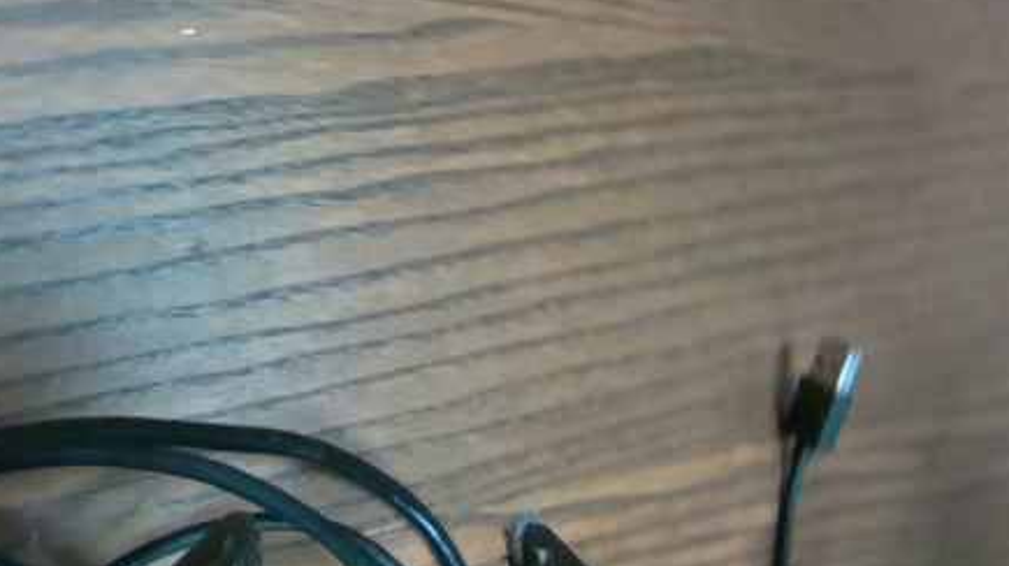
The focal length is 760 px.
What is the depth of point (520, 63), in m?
0.194
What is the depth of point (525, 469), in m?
0.181
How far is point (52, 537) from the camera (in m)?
0.135
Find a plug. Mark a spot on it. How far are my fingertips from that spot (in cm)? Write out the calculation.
Where the fingertips would meet: at (388, 558), depth ≈ 9.5 cm
Plug: at (815, 418), depth ≈ 21.4 cm
Ahead = object depth - fingertip depth = 21.4 - 9.5 = 11.9 cm
Right of the fingertips ≈ 12.1 cm
Down from the fingertips ≈ 0.3 cm
Straight-line distance = √(ahead² + right² + down²) = √(11.9² + 12.1² + 0.3²) = 17.0 cm
